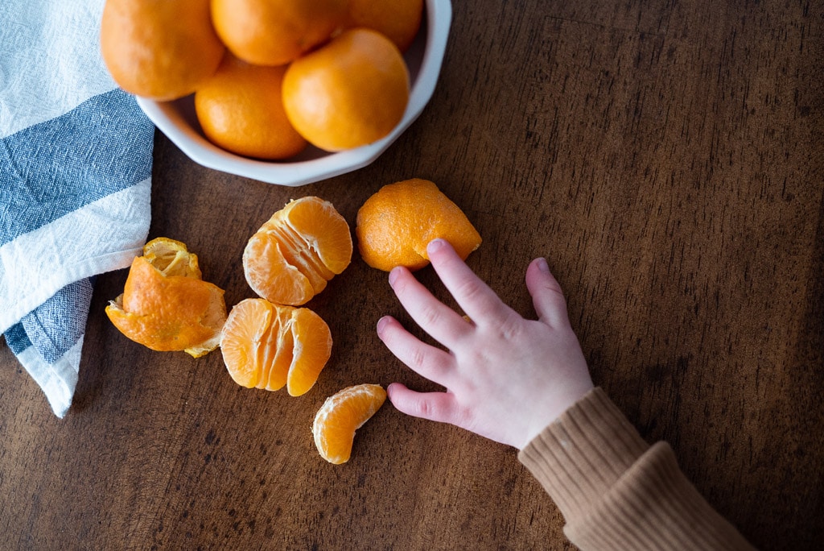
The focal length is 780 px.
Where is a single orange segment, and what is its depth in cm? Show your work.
Location: (344, 420)
Edge pixels: (320, 456), (372, 384)
Apparent span = √((372 − 320)² + (456 − 384)²) = 89 px
Physical span ≈ 4.5 cm
Depth = focal length × physical span ÷ apparent span = 780 × 4.5 ÷ 89 = 39.4 cm
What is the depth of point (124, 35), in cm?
31.5
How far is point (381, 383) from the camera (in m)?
0.41
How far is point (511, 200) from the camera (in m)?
0.42
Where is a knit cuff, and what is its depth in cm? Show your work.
Location: (582, 452)
Edge pixels: (548, 491), (619, 411)
Apparent span = √((619 − 548)² + (491 − 411)²) = 107 px
Physical span ≈ 5.2 cm
Depth = focal length × physical span ÷ apparent span = 780 × 5.2 ÷ 107 = 37.9 cm
